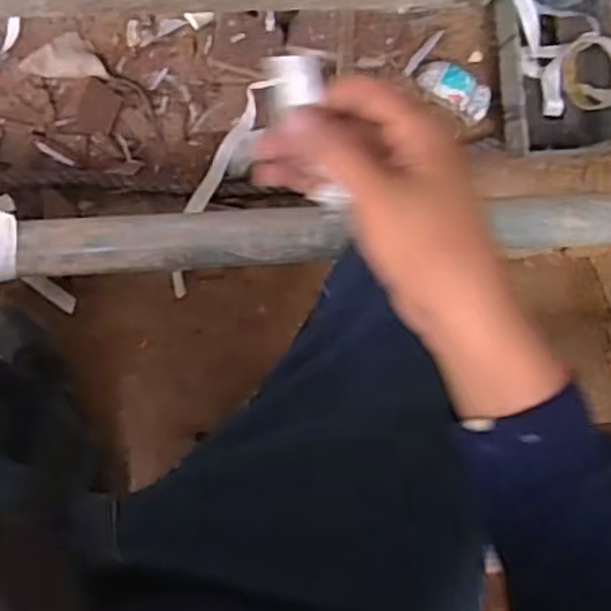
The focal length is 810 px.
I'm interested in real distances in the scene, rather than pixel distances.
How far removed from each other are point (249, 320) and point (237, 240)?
13.73 inches

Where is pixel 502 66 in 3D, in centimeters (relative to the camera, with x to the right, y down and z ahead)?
(24.2, -29.6, 99.2)

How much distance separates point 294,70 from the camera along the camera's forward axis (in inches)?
14.74

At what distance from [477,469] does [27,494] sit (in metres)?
0.28

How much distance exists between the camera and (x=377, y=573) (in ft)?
1.62

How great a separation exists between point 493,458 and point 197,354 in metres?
0.66

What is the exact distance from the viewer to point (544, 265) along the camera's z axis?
43.60 inches

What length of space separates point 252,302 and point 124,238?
1.221 ft

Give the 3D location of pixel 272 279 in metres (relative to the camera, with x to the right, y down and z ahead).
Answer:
(-0.043, -0.035, 1.040)

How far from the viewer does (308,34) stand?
949 millimetres

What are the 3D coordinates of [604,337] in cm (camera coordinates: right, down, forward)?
(39.9, 3.9, 111.8)

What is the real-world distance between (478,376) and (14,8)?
70.4 cm

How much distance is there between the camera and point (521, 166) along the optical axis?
1.09m

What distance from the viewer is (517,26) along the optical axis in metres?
0.95

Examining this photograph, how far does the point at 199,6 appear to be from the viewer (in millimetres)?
879

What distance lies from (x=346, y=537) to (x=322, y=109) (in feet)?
0.84

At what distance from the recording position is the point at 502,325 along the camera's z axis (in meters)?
0.37

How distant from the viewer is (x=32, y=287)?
0.96m
